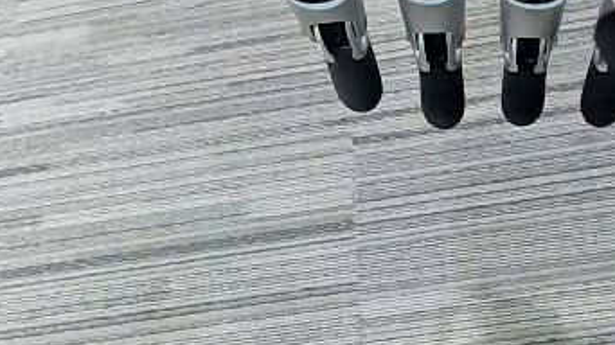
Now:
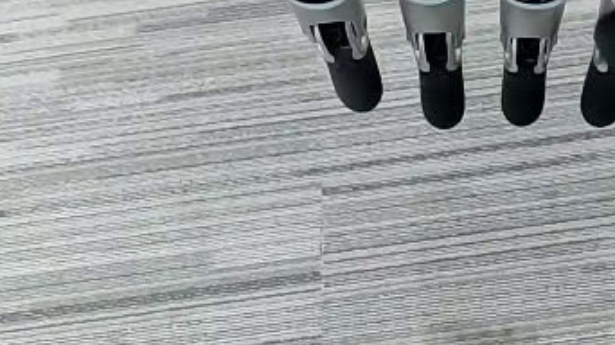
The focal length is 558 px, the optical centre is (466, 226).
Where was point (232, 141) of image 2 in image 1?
[262, 92]
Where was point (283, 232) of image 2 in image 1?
[315, 182]
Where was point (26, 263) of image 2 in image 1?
[68, 214]
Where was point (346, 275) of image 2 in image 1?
[380, 223]
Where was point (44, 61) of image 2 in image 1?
[74, 17]
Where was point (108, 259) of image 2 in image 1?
[148, 210]
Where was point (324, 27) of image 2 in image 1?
on the gripper
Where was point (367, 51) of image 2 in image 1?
on the gripper
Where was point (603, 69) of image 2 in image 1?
on the gripper
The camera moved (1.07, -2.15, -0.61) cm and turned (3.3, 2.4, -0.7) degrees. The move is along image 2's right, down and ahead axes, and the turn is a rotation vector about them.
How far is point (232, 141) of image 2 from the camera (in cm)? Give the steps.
In image 1: (262, 92)
Lens distortion: small
Without the rotation = (262, 92) rotated by (-3.3, -2.4, 0.7) degrees = (239, 121)
Disparity in y = 121 - 141 = -20 px
Pixels from centre = 121 - 226 = -105 px
Depth = (focal length · move down - pixels from centre · move ahead) / disparity = (558 · (-2.15) - (-105) · (-0.61)) / (-20) = (-1199.7 - 64.05) / (-20) = -1263.75 / (-20) = 63.2 cm
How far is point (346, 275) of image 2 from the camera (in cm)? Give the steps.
In image 1: (380, 223)
Lens distortion: small
Without the rotation = (380, 223) rotated by (-3.3, -2.4, 0.7) degrees = (356, 254)
Disparity in y = 254 - 275 = -21 px
Pixels from centre = 254 - 226 = 28 px
Depth = (focal length · move down - pixels from centre · move ahead) / disparity = (558 · (-2.15) - 28 · (-0.61)) / (-21) = (-1199.7 - (-17.08)) / (-21) = -1182.62 / (-21) = 56.3 cm
